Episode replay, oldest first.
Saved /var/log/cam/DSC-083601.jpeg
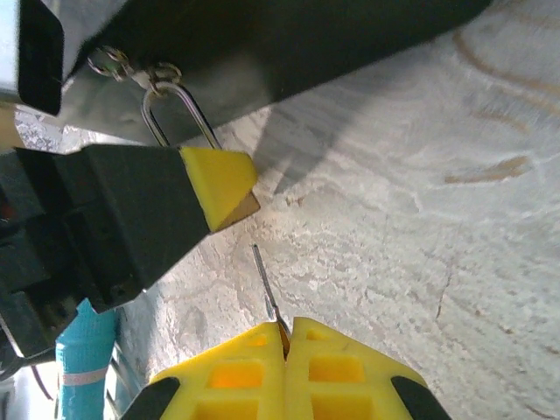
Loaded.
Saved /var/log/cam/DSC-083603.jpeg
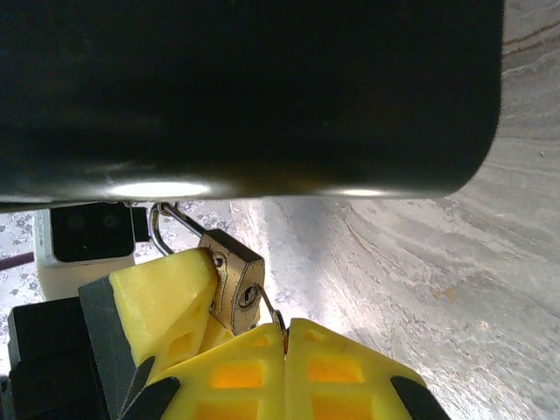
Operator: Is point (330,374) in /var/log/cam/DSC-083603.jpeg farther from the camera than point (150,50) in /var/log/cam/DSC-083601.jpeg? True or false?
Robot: False
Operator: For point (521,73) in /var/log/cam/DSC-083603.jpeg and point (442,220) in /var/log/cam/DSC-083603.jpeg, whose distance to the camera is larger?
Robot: Point (442,220) in /var/log/cam/DSC-083603.jpeg
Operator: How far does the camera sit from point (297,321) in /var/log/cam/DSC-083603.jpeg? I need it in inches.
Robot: Approximately 3.6 inches
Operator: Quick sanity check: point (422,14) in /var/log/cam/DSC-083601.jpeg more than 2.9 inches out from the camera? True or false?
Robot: True
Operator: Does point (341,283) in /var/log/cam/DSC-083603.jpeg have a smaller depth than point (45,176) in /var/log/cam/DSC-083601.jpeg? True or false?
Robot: False
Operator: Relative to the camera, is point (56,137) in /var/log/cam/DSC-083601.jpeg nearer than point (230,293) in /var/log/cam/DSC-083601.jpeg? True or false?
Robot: False
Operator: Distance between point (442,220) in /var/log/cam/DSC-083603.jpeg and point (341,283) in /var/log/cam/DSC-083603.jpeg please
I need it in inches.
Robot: Approximately 4.0 inches
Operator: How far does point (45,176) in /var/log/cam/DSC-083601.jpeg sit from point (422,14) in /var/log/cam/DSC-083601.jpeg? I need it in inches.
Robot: Approximately 5.5 inches
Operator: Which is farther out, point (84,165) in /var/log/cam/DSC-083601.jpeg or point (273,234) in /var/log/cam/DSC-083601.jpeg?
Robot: Point (273,234) in /var/log/cam/DSC-083601.jpeg
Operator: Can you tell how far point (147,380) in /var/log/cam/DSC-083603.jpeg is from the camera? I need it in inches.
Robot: Approximately 4.5 inches
